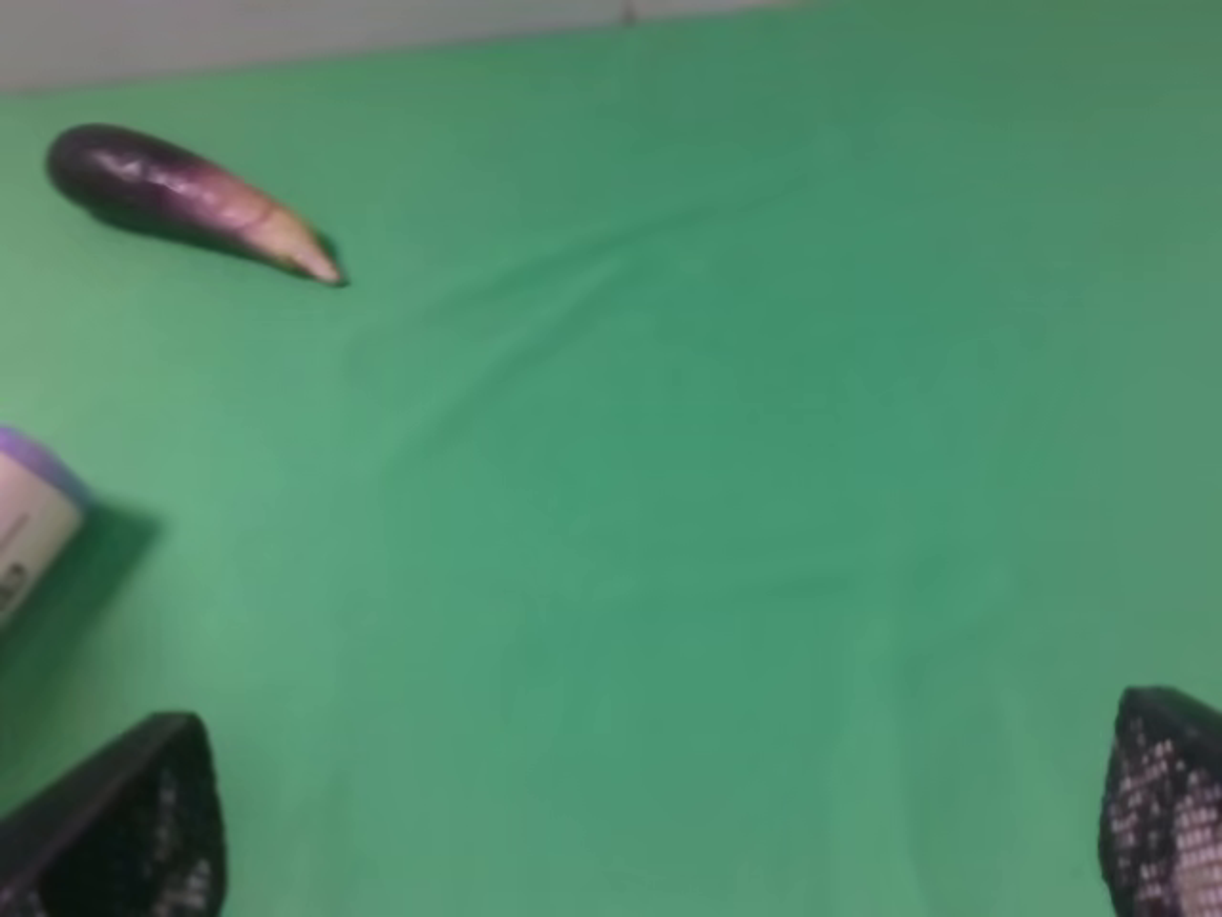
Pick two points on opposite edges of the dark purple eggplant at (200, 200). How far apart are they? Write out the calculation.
Physical size ≈ 3.7 cm
Edges: (188, 238), (213, 163)
Apparent size = √((213 − 188)² + (238 − 163)²) = 79 px
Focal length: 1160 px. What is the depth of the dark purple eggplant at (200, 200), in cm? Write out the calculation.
Depth = focal length × physical size ÷ apparent size = 1160 × 3.7 ÷ 79 = 54.3 cm
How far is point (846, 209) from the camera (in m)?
0.52
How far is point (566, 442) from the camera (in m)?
0.47
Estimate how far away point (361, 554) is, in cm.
45.4
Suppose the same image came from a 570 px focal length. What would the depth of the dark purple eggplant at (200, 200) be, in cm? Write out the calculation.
Depth = focal length × physical size ÷ apparent size = 570 × 3.7 ÷ 79 = 26.7 cm
